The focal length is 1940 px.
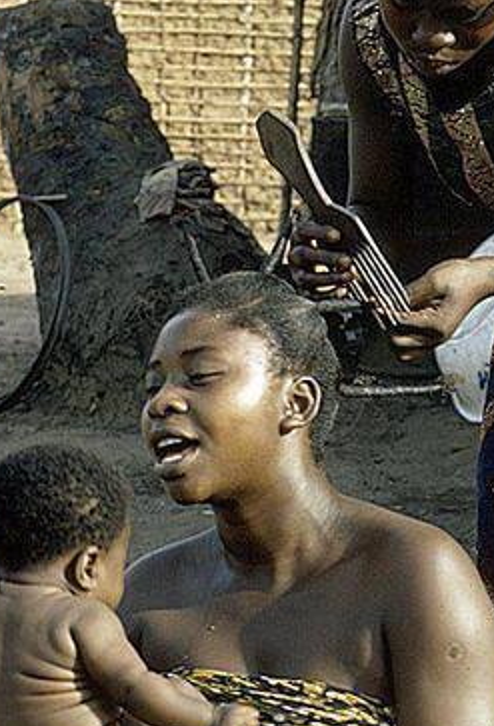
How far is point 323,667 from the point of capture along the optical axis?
2.30 m

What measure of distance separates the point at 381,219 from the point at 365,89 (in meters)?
0.23

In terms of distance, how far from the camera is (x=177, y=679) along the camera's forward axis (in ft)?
7.39

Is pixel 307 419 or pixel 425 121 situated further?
pixel 425 121

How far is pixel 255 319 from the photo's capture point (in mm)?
2387

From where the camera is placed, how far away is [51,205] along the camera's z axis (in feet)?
31.1

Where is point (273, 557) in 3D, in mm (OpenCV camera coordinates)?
(32, 242, 2412)

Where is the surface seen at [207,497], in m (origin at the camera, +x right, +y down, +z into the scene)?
(-0.05, 0.16, 2.35)

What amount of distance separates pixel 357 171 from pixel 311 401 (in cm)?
88

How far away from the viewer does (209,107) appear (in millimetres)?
16876

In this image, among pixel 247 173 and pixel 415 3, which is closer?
pixel 415 3

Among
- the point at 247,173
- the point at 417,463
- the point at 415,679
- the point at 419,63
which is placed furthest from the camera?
the point at 247,173

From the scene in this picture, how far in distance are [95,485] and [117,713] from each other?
0.26 metres

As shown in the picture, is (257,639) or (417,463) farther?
(417,463)

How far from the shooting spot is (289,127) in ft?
8.02

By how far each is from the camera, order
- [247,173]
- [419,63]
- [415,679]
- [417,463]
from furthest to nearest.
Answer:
[247,173]
[417,463]
[419,63]
[415,679]

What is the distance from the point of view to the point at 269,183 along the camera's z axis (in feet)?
55.4

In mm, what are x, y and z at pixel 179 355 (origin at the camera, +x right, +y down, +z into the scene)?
(-83, -10, 2366)

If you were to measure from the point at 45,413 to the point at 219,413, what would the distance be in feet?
22.3

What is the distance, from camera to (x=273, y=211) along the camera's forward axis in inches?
667

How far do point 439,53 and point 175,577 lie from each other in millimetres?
788

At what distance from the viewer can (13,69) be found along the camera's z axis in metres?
9.96

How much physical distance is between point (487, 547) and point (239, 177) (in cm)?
1365
